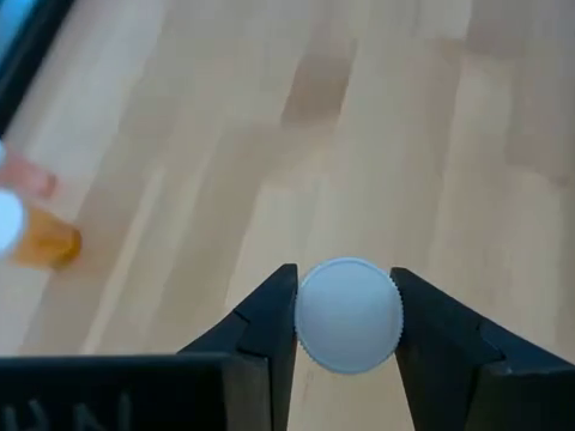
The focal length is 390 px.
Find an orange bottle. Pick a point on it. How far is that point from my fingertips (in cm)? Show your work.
Where the fingertips would meet: at (349, 287), depth ≈ 11.0 cm
Orange bottle: at (28, 234), depth ≈ 25.4 cm
Forward = object depth - fingertip depth = 25.4 - 11.0 = 14.4 cm
Right of the fingertips ≈ -19.9 cm
Down from the fingertips ≈ -0.9 cm
Straight-line distance = √(forward² + right² + down²) = √(14.4² + (-19.9)² + (-0.9)²) = 24.6 cm
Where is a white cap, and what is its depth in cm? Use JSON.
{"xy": [345, 317], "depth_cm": 8.9}
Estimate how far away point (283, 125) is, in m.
0.331
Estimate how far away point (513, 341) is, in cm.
6.6
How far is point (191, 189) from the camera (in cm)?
31.8
